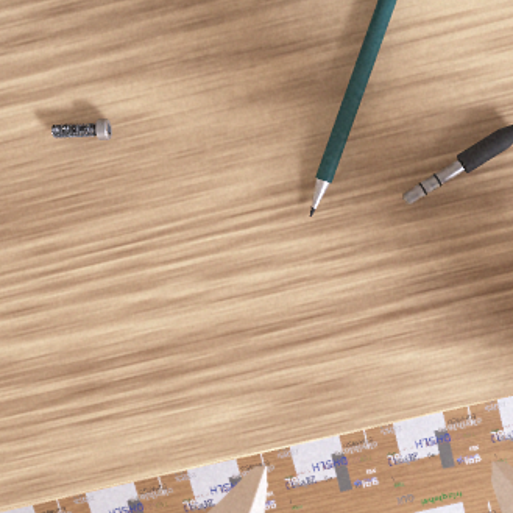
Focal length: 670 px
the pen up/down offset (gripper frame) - up 4.7 in
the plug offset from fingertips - right 1.9 in, up 2.7 in and forward 5.8 in
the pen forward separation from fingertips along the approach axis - 5.9 in
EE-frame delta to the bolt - left 4.7 in, up 3.2 in and forward 5.9 in
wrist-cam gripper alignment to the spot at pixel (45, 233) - left 5.5 in and up 1.4 in
